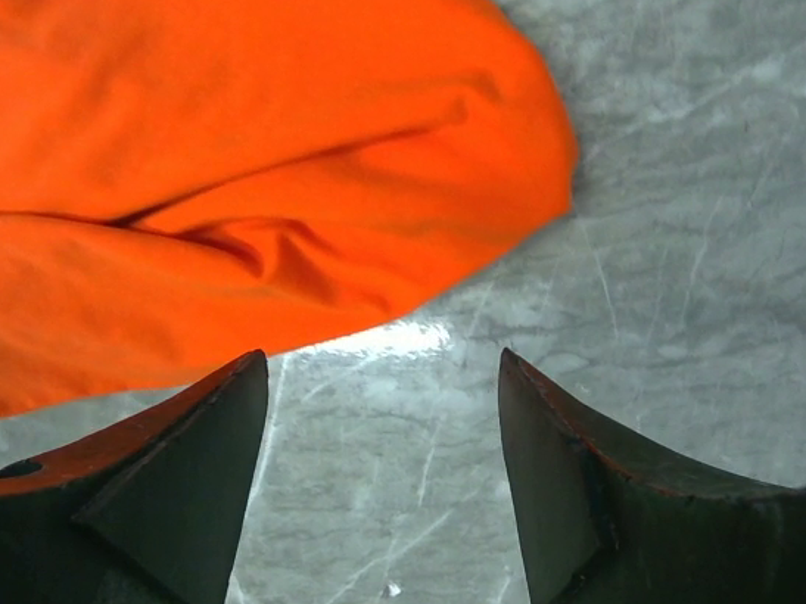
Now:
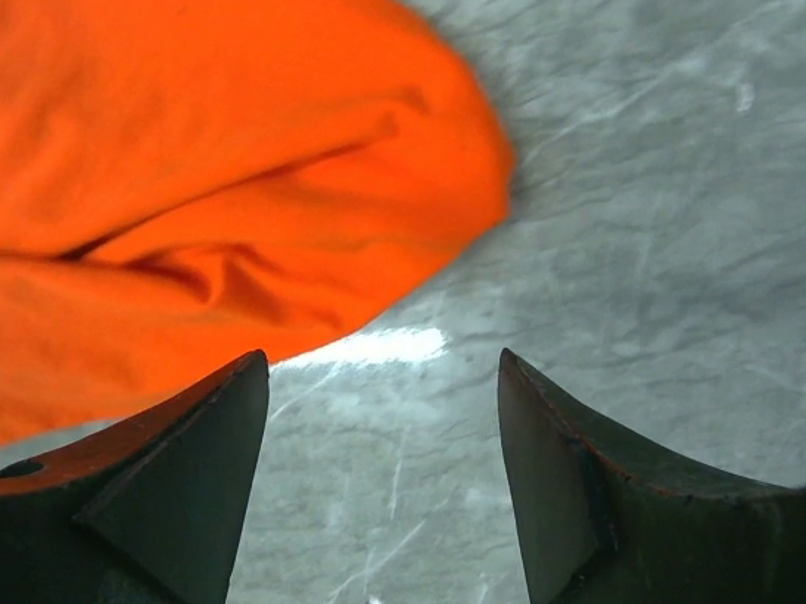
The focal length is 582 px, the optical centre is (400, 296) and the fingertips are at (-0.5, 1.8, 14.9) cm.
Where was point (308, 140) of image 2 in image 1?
[373, 120]
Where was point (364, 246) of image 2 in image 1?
[422, 231]
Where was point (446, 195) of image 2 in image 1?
[509, 185]
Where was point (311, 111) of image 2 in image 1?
[379, 91]
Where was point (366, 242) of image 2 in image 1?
[424, 227]
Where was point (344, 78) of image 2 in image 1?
[414, 60]
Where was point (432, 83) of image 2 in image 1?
[504, 69]
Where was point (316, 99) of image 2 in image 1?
[384, 79]
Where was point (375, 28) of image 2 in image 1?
[449, 12]
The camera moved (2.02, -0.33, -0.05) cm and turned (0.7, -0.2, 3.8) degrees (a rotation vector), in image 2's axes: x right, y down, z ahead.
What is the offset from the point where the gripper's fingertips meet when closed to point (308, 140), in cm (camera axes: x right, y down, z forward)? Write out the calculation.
Same point in image 1: (373, 120)
Lens distortion: small
Corrected for the turn = (373, 120) rotated by (-0.7, 0.2, -3.8) degrees = (364, 130)
Shift in x = 364 - 308 = 56 px
Pixels from centre = 364 - 400 = -36 px
Depth = (focal length * move right - pixels from centre * move ahead) / shift = (582 * 2.02 - (-36) * (-0.05)) / 56 = (1175.64 - 1.8) / 56 = 1173.84 / 56 = 21.0 cm
Right of the camera = (x - centre x) * depth / focal length = (308 - 400) * 21.0 / 582 = -3.3 cm
Down from the camera = (y - centre y) * depth / focal length = (140 - 296) * 21.0 / 582 = -5.6 cm
From the fingertips = (right, down, depth) - fingertips = (-3.3, -5.6, 21.0) - (-0.5, 1.8, 14.9) = (-2.8, -7.4, 6.1) cm
If I closed now, would that point be between the fingertips? no
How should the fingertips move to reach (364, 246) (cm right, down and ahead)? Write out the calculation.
Same point in image 1: (422, 231)
Lens distortion: small
Corrected for the turn = (422, 231) rotated by (-0.7, 0.2, -3.8) degrees = (420, 237)
Shift in x = 420 - 364 = 56 px
Pixels from centre = 420 - 400 = 20 px
Depth = (focal length * move right - pixels from centre * move ahead) / shift = (582 * 2.02 - 20 * (-0.05)) / 56 = (1175.64 - (-1)) / 56 = 1176.64 / 56 = 21.0 cm
Right of the camera = (x - centre x) * depth / focal length = (364 - 400) * 21.0 / 582 = -1.3 cm
Down from the camera = (y - centre y) * depth / focal length = (246 - 296) * 21.0 / 582 = -1.8 cm
From the fingertips = (right, down, depth) - fingertips = (-1.3, -1.8, 21.0) - (-0.5, 1.8, 14.9) = (-0.8, -3.6, 6.1) cm
If I closed now, would that point be between the fingertips? no
